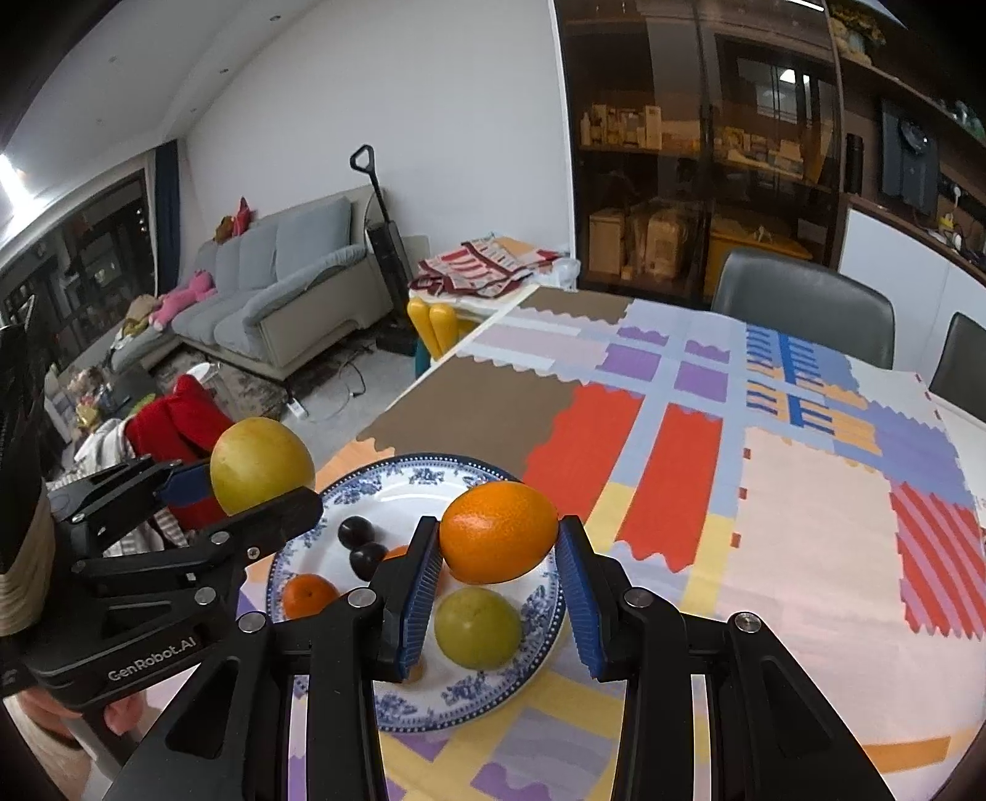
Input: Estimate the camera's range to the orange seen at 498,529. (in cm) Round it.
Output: about 10 centimetres
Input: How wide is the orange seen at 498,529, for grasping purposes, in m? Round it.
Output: about 0.03 metres
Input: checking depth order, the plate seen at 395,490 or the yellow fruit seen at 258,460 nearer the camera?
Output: the yellow fruit
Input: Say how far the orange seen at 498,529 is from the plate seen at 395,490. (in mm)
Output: about 213 millimetres
